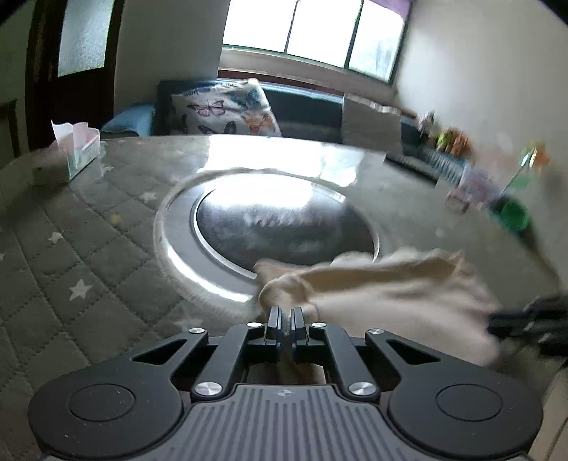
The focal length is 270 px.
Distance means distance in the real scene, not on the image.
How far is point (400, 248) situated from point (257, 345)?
0.28m

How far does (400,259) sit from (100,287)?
0.972 feet

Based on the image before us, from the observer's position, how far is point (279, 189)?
40.1 centimetres

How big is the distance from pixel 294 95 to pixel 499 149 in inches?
70.63

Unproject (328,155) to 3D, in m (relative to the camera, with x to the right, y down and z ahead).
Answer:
(0.100, -0.224, 0.591)

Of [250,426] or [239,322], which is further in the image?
[239,322]

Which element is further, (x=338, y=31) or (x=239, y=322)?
(x=338, y=31)

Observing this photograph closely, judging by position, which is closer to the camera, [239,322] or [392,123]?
[239,322]

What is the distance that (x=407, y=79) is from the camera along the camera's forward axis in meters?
2.43

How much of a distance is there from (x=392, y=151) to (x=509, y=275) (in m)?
1.98

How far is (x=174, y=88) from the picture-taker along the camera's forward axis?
143.4 cm

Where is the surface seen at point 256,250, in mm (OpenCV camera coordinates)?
(-31, 0, 280)

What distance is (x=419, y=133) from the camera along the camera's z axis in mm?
2188

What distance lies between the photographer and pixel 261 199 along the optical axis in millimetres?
367

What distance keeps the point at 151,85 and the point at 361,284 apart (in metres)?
2.05

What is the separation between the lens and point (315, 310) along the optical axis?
183 millimetres

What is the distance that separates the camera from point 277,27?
2003mm

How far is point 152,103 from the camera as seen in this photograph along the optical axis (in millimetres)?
1471

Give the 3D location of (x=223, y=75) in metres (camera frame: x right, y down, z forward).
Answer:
(-0.526, -1.470, 1.834)

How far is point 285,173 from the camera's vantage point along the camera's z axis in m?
0.45

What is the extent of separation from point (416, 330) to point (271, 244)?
174 mm

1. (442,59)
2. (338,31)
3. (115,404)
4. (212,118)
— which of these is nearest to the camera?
(115,404)

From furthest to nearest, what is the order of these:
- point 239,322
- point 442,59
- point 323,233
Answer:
1. point 442,59
2. point 323,233
3. point 239,322
